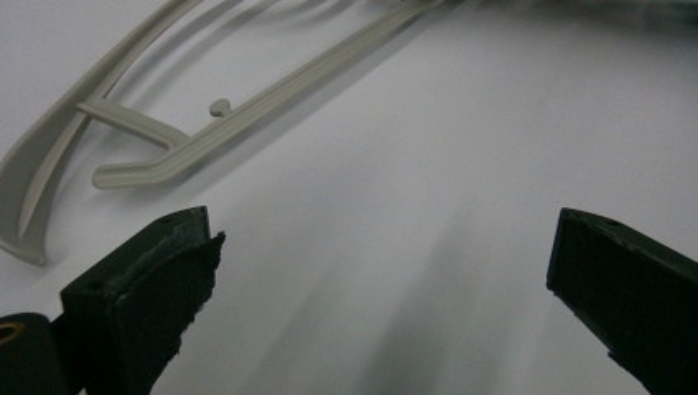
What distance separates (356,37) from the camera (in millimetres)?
233

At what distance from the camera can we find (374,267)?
5.91 inches

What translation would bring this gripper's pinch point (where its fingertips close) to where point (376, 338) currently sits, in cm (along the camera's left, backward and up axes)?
(-0.1, -2.2, -4.6)

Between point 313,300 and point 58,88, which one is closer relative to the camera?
point 313,300

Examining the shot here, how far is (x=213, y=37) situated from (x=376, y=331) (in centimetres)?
20.6

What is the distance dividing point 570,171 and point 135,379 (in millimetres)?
198

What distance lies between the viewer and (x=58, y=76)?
8.03 inches

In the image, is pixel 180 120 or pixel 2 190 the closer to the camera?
pixel 2 190

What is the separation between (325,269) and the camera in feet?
0.49

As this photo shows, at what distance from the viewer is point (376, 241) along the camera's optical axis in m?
0.16

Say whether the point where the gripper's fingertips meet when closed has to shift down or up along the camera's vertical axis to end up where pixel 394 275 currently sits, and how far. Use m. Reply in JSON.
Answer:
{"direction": "down", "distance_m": 0.025}

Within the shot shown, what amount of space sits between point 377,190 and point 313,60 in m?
0.10

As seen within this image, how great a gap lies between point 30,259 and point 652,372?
0.20m

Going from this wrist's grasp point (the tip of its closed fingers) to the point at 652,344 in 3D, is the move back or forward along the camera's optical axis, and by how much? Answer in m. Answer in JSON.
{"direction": "back", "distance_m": 0.046}

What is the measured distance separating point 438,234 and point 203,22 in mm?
208

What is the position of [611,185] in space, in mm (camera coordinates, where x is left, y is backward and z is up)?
(-133, -179, 6)

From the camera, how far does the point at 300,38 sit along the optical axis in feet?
0.76

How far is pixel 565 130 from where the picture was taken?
0.20 metres

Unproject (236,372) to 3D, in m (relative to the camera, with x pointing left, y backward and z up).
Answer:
(0.040, -0.127, -0.062)

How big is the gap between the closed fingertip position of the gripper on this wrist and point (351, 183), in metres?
0.06

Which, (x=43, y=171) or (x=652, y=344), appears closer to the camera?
(x=652, y=344)

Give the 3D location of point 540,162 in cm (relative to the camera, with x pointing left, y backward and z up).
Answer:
(-9.9, -18.5, 1.9)

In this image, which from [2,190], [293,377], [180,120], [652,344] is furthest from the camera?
[180,120]

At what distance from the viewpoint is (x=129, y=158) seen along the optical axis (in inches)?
6.92

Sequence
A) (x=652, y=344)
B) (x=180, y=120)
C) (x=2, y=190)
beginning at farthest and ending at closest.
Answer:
(x=180, y=120) > (x=2, y=190) > (x=652, y=344)

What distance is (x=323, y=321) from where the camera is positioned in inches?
5.41

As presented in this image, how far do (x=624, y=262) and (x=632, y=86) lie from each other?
209 mm
